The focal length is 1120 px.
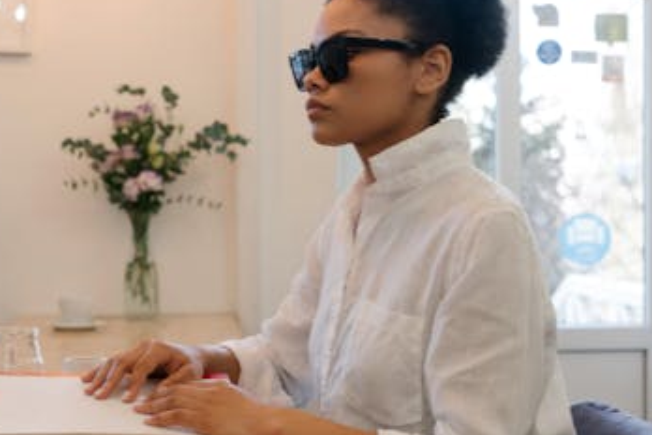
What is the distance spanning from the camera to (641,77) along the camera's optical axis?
11.5ft

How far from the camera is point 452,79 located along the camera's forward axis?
1444 mm

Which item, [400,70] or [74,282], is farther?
[74,282]

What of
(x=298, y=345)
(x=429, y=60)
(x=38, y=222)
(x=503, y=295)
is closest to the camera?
(x=503, y=295)

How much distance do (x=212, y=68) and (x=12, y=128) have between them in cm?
60

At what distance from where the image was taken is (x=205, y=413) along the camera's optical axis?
3.91 feet

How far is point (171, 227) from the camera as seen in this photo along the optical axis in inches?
128

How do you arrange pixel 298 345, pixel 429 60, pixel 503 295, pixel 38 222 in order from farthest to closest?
pixel 38 222
pixel 298 345
pixel 429 60
pixel 503 295

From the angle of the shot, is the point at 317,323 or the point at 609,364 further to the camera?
the point at 609,364

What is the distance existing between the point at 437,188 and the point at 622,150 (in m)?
2.28

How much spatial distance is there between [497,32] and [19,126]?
2.02 metres

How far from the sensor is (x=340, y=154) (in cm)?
336

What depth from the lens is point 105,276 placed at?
3.22 metres

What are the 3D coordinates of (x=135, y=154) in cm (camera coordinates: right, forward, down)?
(-52, 303, -17)

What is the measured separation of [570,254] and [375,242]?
2179 mm

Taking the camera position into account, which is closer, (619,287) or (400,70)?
(400,70)

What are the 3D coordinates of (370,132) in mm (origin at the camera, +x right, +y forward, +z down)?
(55, 1429, -108)

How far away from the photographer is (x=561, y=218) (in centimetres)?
347

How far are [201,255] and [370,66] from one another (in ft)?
6.39

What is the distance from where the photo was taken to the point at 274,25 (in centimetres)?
308

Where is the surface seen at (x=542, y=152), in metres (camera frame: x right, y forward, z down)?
(0.66, 3.46, -0.20)

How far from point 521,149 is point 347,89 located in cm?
211

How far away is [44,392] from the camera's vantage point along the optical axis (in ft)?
4.36
